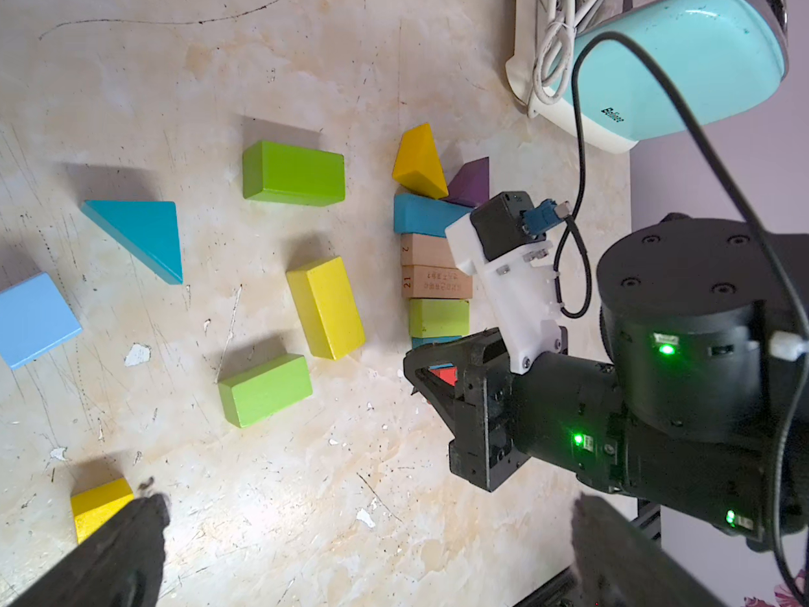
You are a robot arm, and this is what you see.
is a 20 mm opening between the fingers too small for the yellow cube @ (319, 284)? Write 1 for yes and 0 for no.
1
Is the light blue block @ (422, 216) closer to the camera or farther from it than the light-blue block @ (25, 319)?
Farther
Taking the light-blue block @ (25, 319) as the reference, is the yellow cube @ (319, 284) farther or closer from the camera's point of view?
Farther
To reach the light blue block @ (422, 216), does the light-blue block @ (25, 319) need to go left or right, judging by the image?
Right
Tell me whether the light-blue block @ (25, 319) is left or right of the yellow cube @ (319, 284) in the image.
Left
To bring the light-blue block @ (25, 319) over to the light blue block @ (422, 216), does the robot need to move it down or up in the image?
Up
